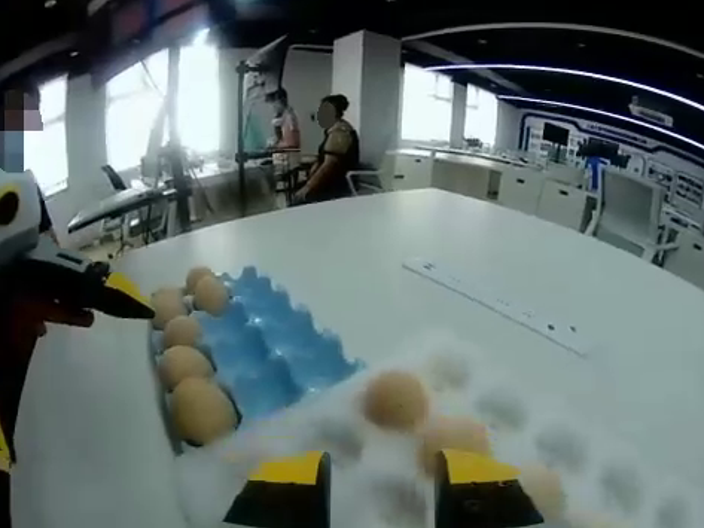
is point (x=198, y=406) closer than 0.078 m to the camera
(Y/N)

N.

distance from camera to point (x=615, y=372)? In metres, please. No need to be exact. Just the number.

0.2

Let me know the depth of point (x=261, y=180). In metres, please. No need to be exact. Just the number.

2.1

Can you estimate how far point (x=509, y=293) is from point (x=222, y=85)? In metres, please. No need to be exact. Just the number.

4.8

